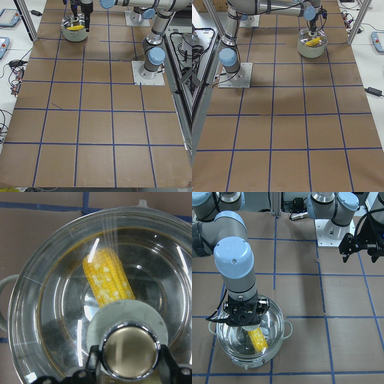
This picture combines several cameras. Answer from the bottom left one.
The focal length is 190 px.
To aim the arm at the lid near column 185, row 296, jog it 84 mm right and 36 mm up.
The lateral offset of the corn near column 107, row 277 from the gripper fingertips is 20 mm left.
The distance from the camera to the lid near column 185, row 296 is 251 mm.
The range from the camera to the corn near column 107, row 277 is 227 mm.
